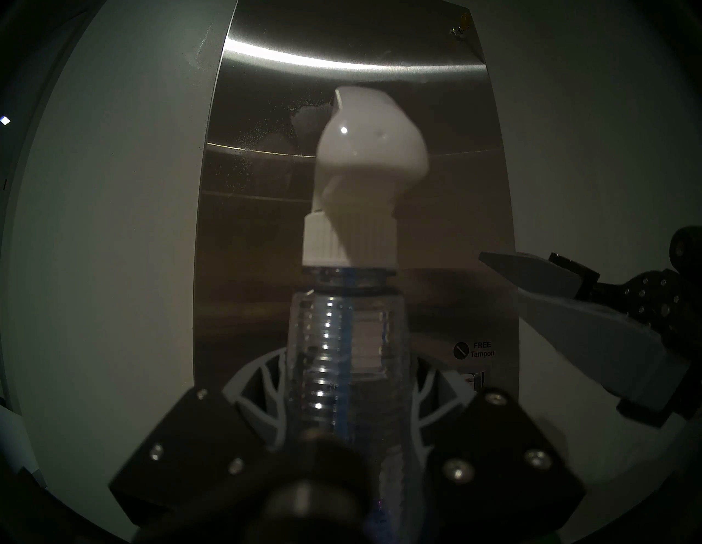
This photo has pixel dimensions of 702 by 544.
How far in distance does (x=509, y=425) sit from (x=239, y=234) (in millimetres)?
217

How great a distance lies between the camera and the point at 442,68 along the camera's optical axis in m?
0.267

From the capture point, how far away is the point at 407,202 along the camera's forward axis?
24.5 centimetres

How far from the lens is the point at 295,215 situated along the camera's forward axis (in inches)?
8.91

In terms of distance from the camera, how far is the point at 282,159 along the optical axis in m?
0.228

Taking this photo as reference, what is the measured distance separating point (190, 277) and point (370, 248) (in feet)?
0.615

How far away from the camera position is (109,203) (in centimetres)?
20.1

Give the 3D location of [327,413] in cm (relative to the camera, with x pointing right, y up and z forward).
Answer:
(-0.7, -4.4, 8.1)

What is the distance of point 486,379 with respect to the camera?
24.5cm

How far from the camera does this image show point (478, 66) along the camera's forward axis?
0.278 m

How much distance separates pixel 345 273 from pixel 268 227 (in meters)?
0.162

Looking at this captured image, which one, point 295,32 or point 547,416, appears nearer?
point 295,32

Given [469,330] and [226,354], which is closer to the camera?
[226,354]

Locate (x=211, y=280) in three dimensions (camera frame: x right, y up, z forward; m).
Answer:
(-0.113, -0.006, 0.211)

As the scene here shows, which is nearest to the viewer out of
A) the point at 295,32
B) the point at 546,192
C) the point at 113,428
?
the point at 113,428

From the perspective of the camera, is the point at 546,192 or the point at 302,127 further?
the point at 546,192

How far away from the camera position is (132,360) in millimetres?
195

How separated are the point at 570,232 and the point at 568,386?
22.3 cm

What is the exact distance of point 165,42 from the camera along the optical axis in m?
0.219

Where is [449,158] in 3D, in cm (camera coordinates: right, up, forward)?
(9.9, 11.4, 25.7)

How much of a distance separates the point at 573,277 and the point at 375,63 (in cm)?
27.2

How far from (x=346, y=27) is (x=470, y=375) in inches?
15.13

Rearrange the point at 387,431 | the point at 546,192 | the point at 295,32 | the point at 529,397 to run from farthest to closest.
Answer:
the point at 546,192, the point at 529,397, the point at 295,32, the point at 387,431
